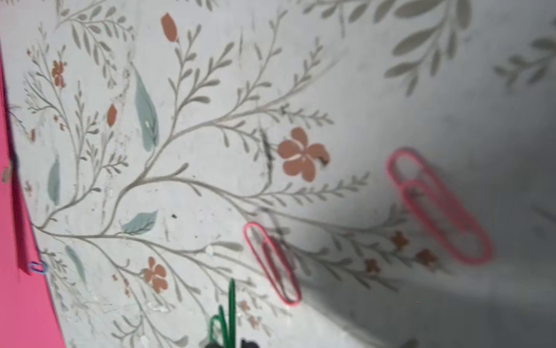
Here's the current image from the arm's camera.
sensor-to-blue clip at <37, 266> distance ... 0.215 m
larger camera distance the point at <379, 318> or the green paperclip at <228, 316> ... The green paperclip at <228, 316>
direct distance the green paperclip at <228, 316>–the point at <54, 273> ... 0.152 m
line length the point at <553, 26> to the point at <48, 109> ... 0.202 m
